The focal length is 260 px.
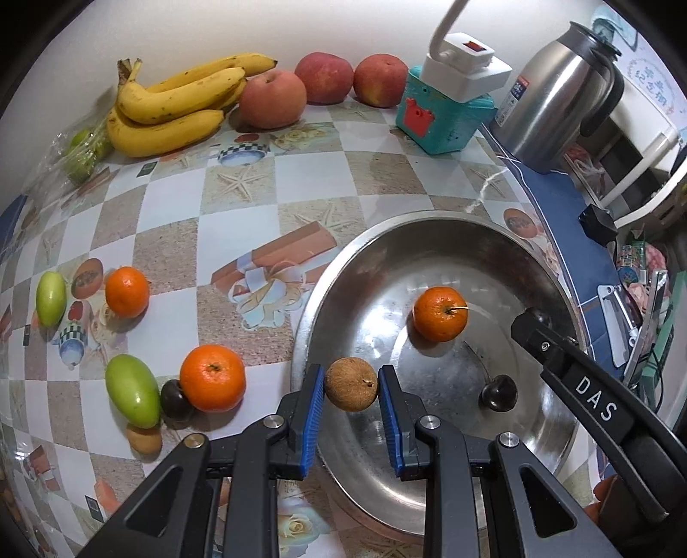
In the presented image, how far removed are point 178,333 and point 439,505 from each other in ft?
0.591

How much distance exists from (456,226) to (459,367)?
0.104 metres

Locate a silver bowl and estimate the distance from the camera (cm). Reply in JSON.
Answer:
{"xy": [344, 275], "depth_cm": 15.4}

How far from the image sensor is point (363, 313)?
0.575ft

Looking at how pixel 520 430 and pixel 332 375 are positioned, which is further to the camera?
pixel 520 430

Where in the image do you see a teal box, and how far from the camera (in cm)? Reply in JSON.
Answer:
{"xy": [442, 116], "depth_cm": 19.9}

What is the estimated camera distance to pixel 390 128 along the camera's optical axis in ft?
0.842

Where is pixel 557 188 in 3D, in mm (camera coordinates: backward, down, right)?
(-290, -181, 332)

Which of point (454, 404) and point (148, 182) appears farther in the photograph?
point (148, 182)

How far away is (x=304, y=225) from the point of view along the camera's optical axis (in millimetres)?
194

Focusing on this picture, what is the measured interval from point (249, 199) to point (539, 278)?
255 millimetres

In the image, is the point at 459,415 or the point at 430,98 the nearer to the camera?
the point at 459,415

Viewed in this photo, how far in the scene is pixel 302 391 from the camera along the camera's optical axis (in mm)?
100

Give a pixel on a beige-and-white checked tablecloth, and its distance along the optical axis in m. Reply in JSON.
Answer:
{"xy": [241, 206], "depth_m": 0.192}

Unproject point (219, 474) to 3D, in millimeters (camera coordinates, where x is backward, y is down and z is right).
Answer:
(-63, 55, -41)

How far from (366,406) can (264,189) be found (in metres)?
0.184

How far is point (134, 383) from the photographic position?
0.357ft

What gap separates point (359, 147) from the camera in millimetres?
234

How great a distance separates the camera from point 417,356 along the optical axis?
175 millimetres

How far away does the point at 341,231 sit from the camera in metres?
0.197
